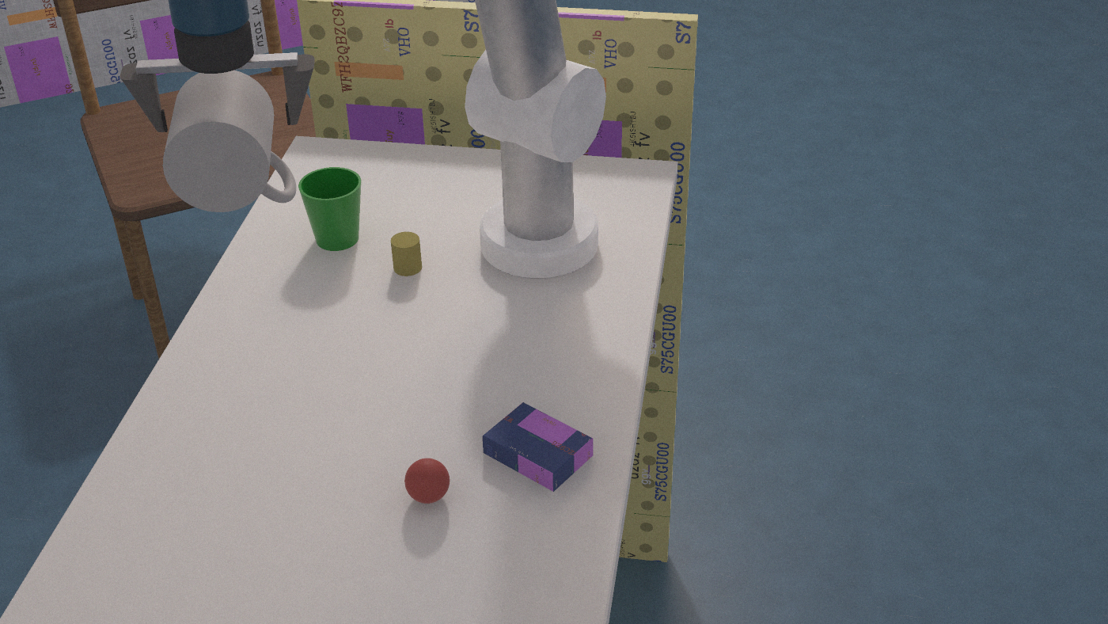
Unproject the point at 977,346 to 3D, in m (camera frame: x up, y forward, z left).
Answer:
(-0.071, 2.754, -0.879)

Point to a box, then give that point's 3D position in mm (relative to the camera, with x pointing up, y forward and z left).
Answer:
[538, 446], at (-126, 1244, 14)

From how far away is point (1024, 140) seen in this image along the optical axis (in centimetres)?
341.6

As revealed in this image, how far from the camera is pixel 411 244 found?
1.486 m

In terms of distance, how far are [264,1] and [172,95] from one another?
10.64 inches

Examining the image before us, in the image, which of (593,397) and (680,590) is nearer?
(593,397)

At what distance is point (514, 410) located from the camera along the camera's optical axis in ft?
4.215

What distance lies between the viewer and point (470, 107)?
1.420 meters

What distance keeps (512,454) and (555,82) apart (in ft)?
1.292

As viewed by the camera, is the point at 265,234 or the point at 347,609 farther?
the point at 265,234

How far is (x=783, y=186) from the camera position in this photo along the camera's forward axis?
3.257 meters

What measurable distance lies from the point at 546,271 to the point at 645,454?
0.738 meters

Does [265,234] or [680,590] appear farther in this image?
[680,590]

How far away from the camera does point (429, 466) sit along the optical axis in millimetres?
1200

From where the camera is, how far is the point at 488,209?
1.548 metres

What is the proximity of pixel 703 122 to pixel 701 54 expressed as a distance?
15.65 inches

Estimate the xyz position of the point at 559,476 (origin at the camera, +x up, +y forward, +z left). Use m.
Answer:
(-0.152, 1.227, -0.005)

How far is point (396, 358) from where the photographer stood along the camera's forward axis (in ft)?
4.553

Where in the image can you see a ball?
(426, 481)
